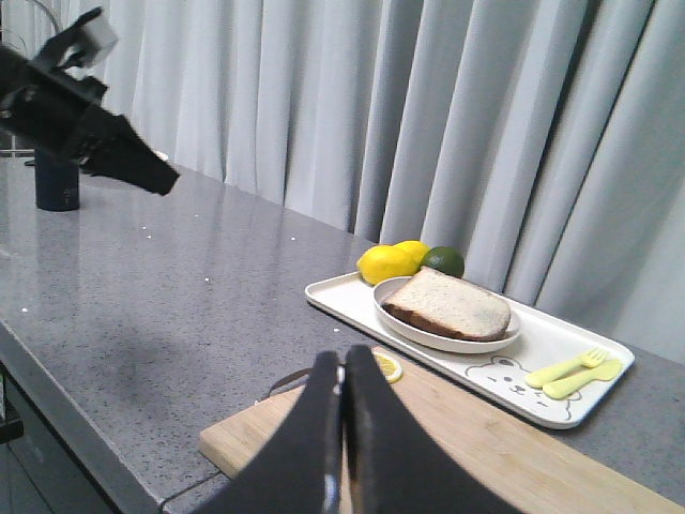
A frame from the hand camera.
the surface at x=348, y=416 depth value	9.0 cm
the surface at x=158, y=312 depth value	63.3 cm
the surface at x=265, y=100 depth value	116.0 cm
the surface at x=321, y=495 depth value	6.3 cm
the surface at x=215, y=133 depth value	132.0 cm
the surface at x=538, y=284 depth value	83.0 cm
